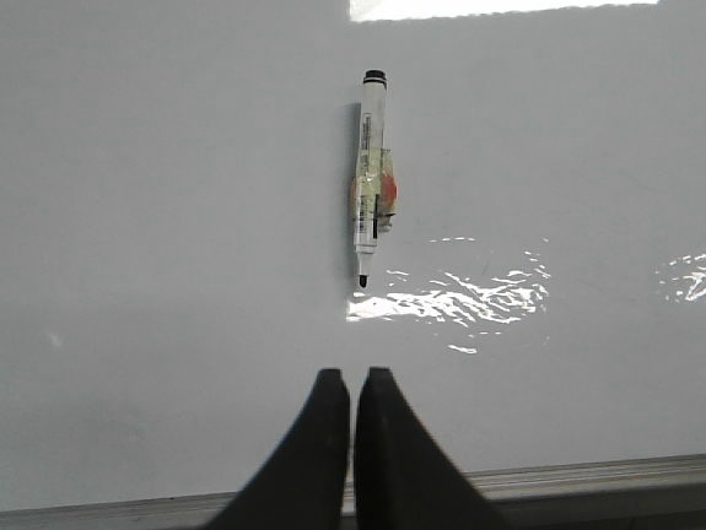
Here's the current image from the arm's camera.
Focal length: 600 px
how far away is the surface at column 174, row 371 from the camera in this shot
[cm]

37.7 centimeters

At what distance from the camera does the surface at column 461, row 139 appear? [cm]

40.6 centimeters

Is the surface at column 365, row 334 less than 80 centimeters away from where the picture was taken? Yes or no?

yes

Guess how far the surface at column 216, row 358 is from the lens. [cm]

38.0 centimeters

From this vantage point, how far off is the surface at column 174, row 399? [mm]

376 millimeters

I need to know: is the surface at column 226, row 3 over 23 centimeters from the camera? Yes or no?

yes

